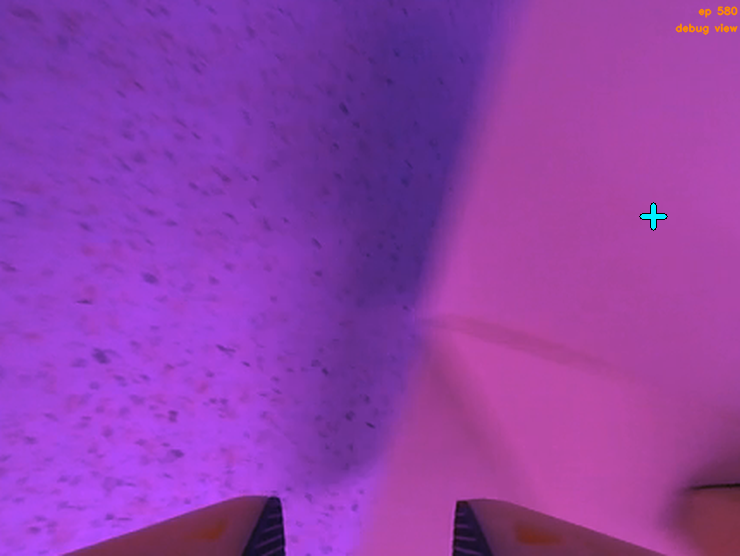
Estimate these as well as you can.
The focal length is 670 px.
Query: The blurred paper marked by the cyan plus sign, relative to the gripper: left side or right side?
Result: Right
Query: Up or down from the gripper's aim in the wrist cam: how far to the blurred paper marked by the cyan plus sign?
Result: Up 1.0 cm
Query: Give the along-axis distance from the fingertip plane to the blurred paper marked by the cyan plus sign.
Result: ~9.4 cm
